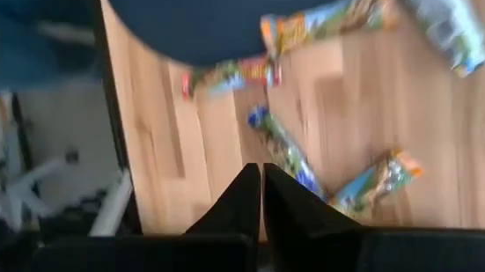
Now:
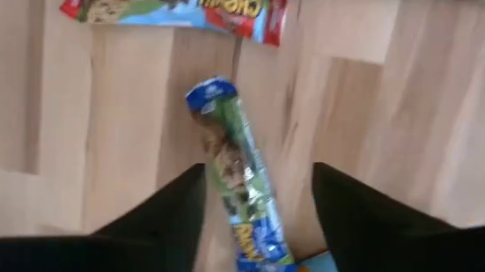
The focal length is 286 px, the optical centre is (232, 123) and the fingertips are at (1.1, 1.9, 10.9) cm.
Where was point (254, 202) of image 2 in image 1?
[293, 163]
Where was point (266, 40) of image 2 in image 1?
[274, 84]
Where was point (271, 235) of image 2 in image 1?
[306, 178]
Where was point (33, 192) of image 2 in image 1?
[186, 187]
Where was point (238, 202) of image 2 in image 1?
[285, 163]
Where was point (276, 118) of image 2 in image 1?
[295, 116]
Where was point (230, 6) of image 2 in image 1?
[254, 73]
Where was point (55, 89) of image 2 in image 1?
[185, 134]
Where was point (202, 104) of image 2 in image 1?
[255, 123]
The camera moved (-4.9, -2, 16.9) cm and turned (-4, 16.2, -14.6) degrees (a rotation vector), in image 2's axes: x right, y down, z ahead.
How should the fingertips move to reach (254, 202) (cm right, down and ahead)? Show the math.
Match in image 1: (293, 163)
Lens distortion: small
With the camera's turn undone = (293, 163) rotated by (4, -16.2, 14.6) degrees = (203, 146)
Shift in y = 146 − 202 = -56 px
Pixels from centre = 146 − 123 = 23 px
Depth = (focal length × move down − pixels from centre × move ahead) ÷ shift = (286 × (-2) − 23 × 16.9) ÷ (-56) = (-572 − 388.7) ÷ (-56) = -960.7 ÷ (-56) = 17.2 cm
Right of the camera = (x − centre x) × depth ÷ focal length = (254 − 232) × 17.2 ÷ 286 = 1.3 cm
Down from the camera = (y − centre y) × depth ÷ focal length = (202 − 123) × 17.2 ÷ 286 = 4.8 cm
From the fingertips = (right, down, depth) − fingertips = (1.3, 4.8, 17.2) − (1.1, 1.9, 10.9) = (0.2, 2.9, 6.3) cm
Between the fingers? no
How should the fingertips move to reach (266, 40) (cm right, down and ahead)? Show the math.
Match in image 1: (274, 84)
Lens distortion: small
With the camera's turn undone = (274, 84) rotated by (4, -16.2, 14.6) degrees = (205, 65)
Shift in x = 205 − 266 = -61 px
Pixels from centre = 205 − 232 = -27 px
Depth = (focal length × move right − pixels from centre × move ahead) ÷ shift = (286 × (-4.9) − (-27) × 16.9) ÷ (-61) = (-1401.4 − (-456.3)) ÷ (-61) = -945.1 ÷ (-61) = 15.5 cm
Right of the camera = (x − centre x) × depth ÷ focal length = (266 − 232) × 15.5 ÷ 286 = 1.8 cm
Down from the camera = (y − centre y) × depth ÷ focal length = (40 − 123) × 15.5 ÷ 286 = -4.5 cm
From the fingertips = (right, down, depth) − fingertips = (1.8, -4.5, 15.5) − (1.1, 1.9, 10.9) = (0.7, -6.4, 4.6) cm
Between the fingers? no
